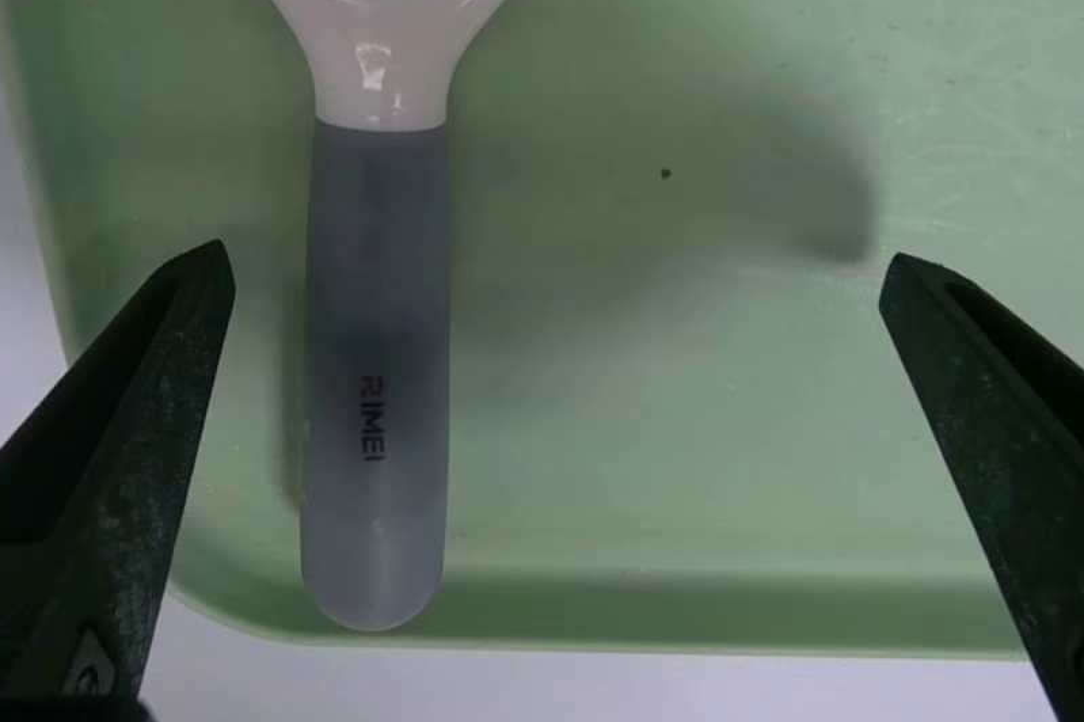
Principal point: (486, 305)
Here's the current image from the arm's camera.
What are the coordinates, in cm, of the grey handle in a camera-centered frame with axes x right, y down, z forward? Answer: [-1.4, -1.5, 11.5]
